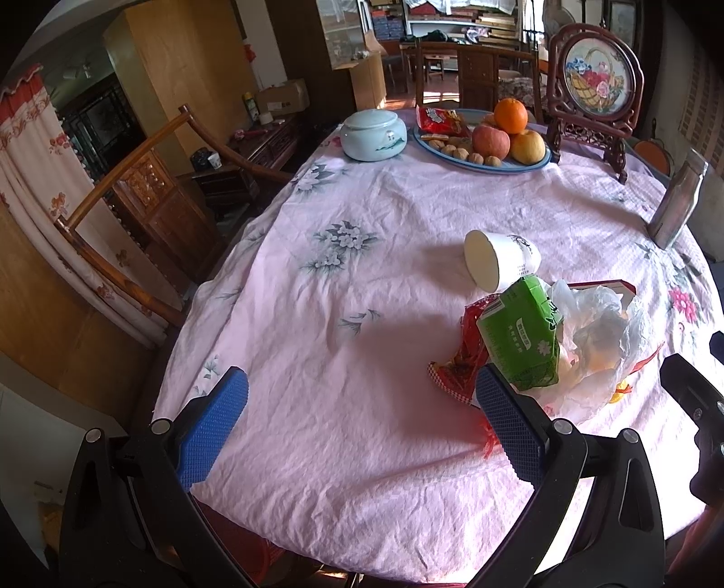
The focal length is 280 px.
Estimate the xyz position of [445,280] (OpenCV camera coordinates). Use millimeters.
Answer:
(101, -12, 332)

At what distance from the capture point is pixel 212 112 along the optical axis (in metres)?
1.49

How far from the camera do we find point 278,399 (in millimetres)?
275

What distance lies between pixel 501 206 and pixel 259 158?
1.63 m

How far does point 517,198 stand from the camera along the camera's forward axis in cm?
40.3

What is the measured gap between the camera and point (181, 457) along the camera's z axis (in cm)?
5.5

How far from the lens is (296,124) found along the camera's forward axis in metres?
1.82

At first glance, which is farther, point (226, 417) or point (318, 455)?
point (318, 455)

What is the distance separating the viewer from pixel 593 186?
0.41 metres

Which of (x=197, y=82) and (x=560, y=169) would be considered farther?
(x=197, y=82)

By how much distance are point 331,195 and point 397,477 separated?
426 millimetres

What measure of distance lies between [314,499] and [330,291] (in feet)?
0.79

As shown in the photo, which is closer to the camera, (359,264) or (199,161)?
(359,264)

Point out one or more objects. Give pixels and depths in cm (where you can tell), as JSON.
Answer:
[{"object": "wooden chair", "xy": [175, 224], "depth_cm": 67.9}, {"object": "framed embroidery stand", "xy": [592, 94]}, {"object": "fruit plate", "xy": [488, 162], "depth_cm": 44.3}, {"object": "crumpled clear plastic bag", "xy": [598, 335]}, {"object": "steel bottle", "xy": [676, 200]}, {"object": "pale ceramic jar", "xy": [372, 135], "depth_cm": 47.0}]

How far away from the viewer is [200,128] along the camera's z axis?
0.67 meters

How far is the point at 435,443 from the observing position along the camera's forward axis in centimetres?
22.9

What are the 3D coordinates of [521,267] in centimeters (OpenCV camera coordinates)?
(18.5, -2.6, 28.8)

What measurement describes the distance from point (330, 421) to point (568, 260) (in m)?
0.37
